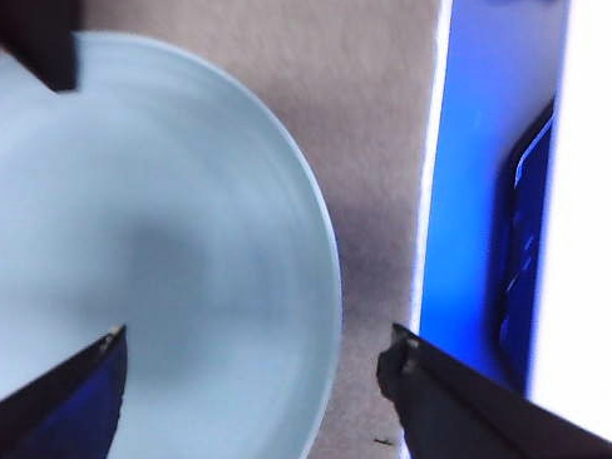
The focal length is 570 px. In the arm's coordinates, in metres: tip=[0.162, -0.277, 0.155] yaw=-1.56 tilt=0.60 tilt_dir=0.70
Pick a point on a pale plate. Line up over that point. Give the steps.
Pale plate: pixel (35, 306)
Where the gripper would land: (384, 313)
Gap right in the picture ≈ -0.128 m
Gap up in the picture ≈ 0.006 m
Picture right, in the arm's axes = (cos(yaw), sin(yaw)) = (cos(-1.56), sin(-1.56)) = (0.011, -1.000)
Picture up, in the arm's axes = (-sin(yaw), cos(yaw)) = (1.000, 0.011)
Move = gap right × picture right + gap up × picture up = -0.128 × (0.011, -1.000) + 0.006 × (1.000, 0.011) = (0.005, 0.128) m
Goal = tip + move = (0.162, -0.277) + (0.005, 0.128) = (0.167, -0.149) m
Length of the move = √(0.005² + 0.128²) = 0.128 m
Lined up already (within 0.02 m)? 0.128 ≥ 0.02, so no
